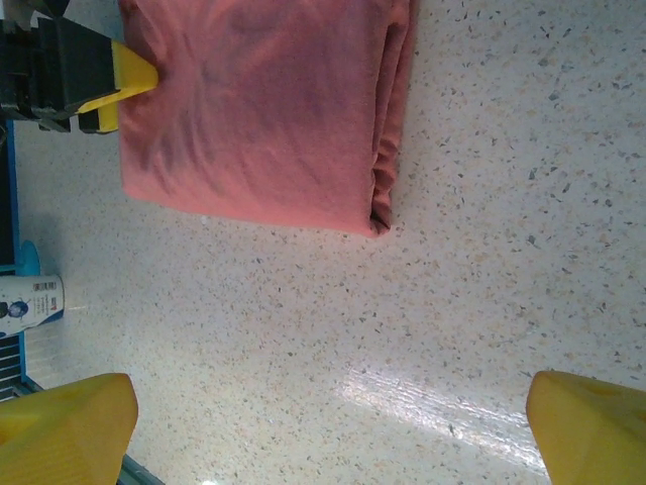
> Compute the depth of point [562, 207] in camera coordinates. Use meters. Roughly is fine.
Approx. 0.18 meters
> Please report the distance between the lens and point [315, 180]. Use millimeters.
Approx. 223 millimeters
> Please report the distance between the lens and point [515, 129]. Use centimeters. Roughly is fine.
Approx. 19 centimeters
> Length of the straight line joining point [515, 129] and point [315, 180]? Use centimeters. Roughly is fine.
Approx. 11 centimeters
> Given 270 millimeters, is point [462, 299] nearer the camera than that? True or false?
True
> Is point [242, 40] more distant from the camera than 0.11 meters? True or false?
True
